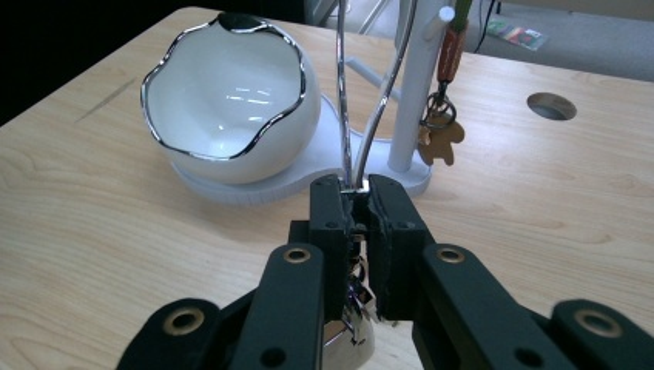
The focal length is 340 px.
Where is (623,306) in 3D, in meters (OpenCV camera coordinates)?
(0.202, 0.082, 0.226)

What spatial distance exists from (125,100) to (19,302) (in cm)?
23.2

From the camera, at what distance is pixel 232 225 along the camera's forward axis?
272 mm

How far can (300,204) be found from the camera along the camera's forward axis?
0.284m

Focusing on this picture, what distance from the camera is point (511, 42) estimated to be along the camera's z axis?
68.40 inches

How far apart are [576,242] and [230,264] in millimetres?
265

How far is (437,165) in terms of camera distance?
12.21 inches

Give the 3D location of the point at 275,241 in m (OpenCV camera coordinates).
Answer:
(-0.040, 0.044, 0.262)

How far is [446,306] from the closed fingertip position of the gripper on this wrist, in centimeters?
5.5

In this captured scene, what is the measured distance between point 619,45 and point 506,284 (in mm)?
2158

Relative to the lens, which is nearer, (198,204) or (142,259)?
(142,259)

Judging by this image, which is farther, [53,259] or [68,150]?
[68,150]

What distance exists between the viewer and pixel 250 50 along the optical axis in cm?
27.3

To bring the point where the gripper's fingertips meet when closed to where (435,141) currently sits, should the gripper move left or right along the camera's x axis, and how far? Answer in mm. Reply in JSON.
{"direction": "right", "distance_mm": 77}

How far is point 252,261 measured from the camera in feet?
0.826

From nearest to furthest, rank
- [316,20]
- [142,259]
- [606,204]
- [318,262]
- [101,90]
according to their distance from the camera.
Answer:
[318,262] → [142,259] → [606,204] → [101,90] → [316,20]

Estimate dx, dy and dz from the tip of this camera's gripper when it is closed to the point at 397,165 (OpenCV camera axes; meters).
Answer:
(0.051, -0.023, 0.171)

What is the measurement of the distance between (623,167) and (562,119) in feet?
0.248

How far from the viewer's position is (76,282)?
243mm

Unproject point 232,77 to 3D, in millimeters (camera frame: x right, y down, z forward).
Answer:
(-82, -94, 293)

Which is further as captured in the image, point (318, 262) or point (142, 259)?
point (142, 259)

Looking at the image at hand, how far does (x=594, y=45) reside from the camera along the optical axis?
170.9 cm

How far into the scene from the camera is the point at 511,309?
0.188ft

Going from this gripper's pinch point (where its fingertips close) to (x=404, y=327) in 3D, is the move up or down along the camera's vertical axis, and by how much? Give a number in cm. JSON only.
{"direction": "down", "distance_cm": 8.8}

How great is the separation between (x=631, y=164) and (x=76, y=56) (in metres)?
1.119

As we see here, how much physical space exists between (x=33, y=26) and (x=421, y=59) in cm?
95.1

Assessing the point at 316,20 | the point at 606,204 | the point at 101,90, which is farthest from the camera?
the point at 316,20
